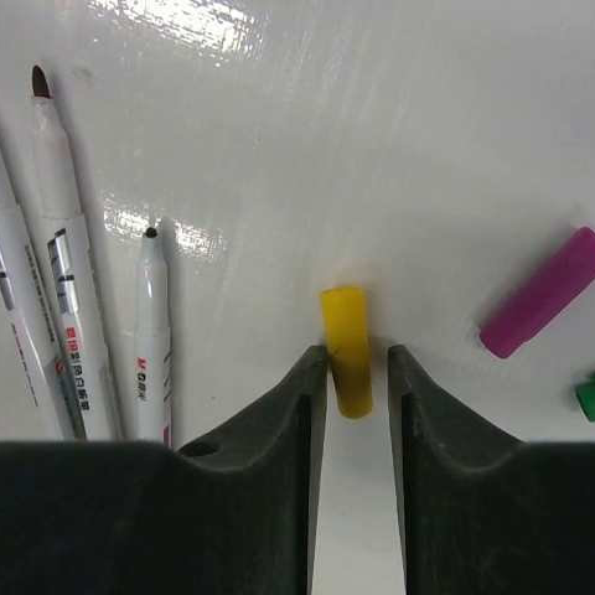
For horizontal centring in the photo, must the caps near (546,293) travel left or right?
left
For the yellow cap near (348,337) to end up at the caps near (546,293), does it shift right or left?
right
